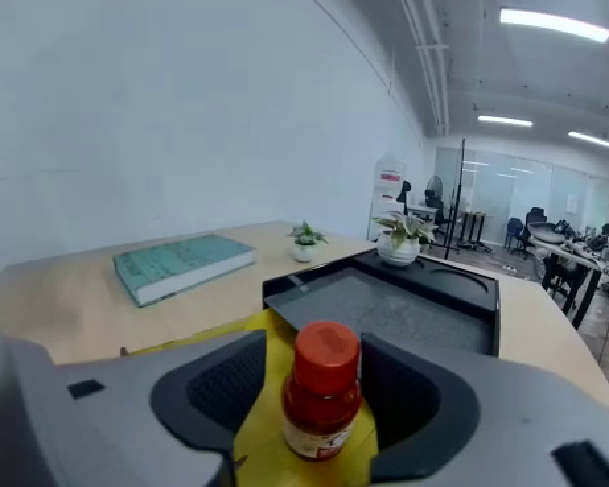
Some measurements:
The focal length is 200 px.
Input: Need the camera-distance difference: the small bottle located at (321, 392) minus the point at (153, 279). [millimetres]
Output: -189
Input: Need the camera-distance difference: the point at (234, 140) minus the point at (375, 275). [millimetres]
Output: 451
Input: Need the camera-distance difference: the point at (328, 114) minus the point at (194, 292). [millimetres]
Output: 834
